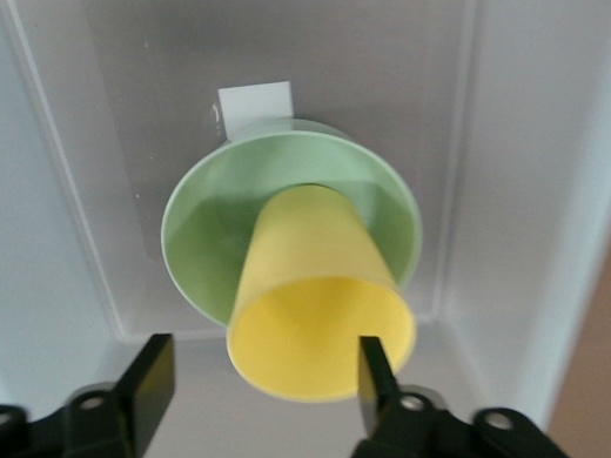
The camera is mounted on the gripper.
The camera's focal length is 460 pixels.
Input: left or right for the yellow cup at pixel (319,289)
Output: right
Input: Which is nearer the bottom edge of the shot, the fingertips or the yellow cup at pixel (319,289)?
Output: the fingertips
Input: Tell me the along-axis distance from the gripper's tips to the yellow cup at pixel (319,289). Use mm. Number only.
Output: 76
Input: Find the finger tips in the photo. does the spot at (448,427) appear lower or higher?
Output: lower
